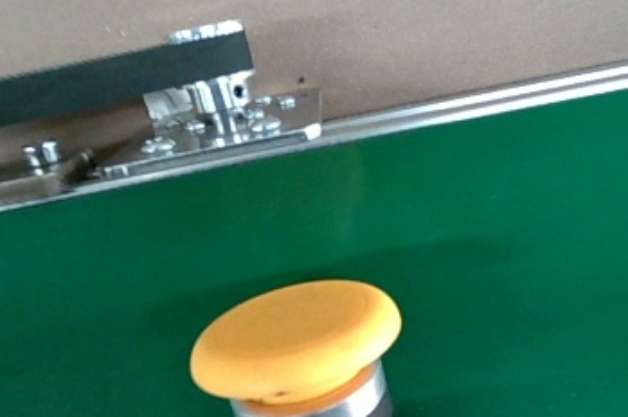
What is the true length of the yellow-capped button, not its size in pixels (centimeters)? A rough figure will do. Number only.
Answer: 4
